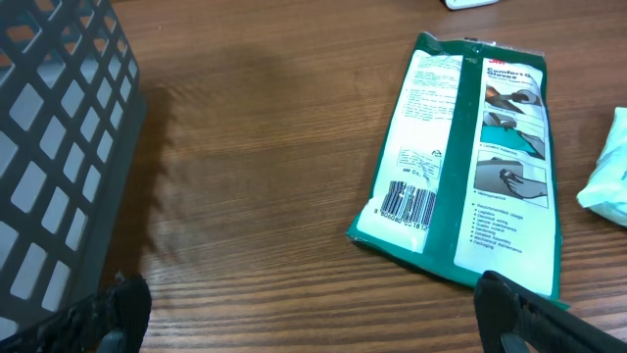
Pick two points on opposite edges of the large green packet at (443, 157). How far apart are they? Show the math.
Physical size ≈ 13.2 cm
Edges: (383, 145), (555, 180)
Size in pixels = √((555 - 383)² + (180 - 145)²) = 176 px
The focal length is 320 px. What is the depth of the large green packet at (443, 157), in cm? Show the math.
Depth = focal length · physical size / size in pixels = 320 · 13.2 / 176 = 24.0 cm
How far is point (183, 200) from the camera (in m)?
0.274
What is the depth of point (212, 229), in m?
0.254
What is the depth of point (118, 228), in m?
0.262
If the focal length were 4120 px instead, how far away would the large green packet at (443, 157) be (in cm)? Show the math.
Depth = focal length · physical size / size in pixels = 4120 · 13.2 / 176 = 309.0 cm
